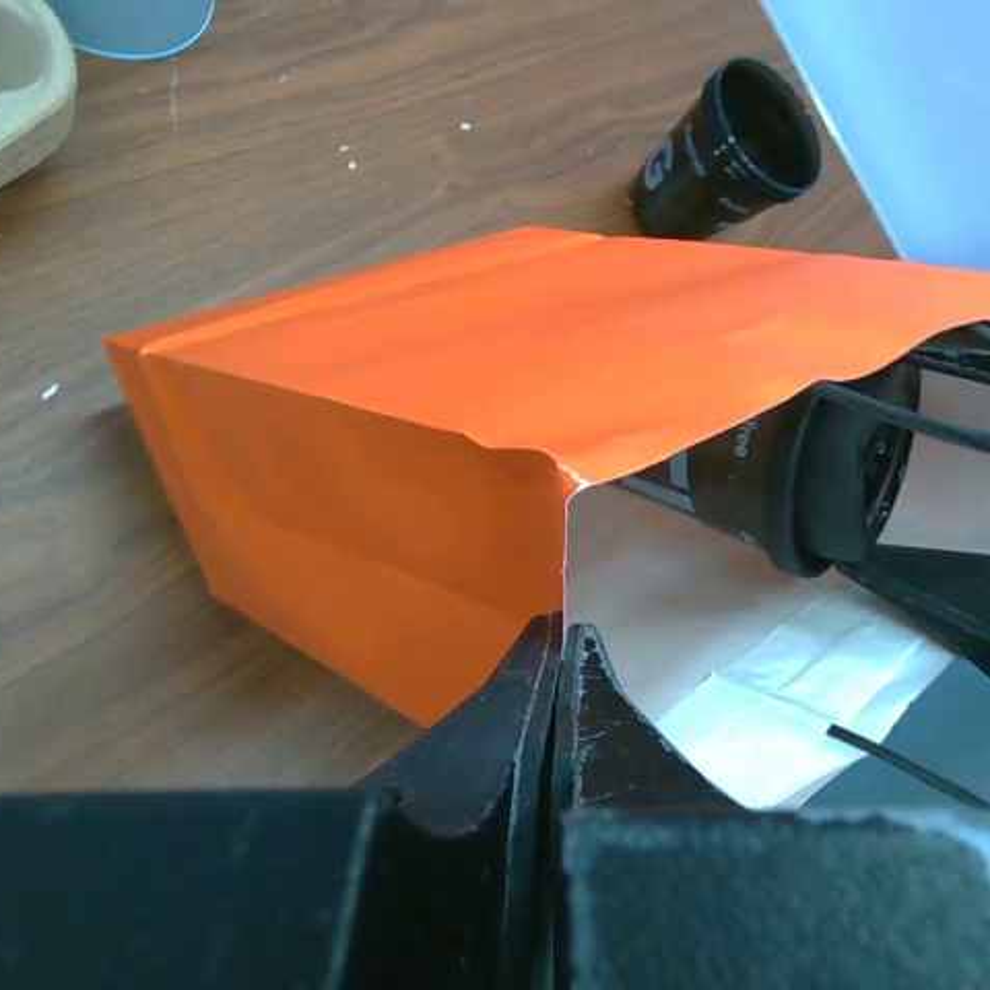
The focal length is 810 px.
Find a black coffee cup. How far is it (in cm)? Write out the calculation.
Position in the image: (741, 155)
Edges: (675, 126), (777, 203)
Apparent size = sqrt((777 - 675)**2 + (203 - 126)**2) = 128 px
True size ~ 7.8 cm
Distance from the camera = focal length * true size / apparent size = 810 * 7.8 / 128 = 49.4 cm
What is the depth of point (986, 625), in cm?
23.2
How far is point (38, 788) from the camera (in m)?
0.30
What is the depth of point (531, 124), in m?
0.51
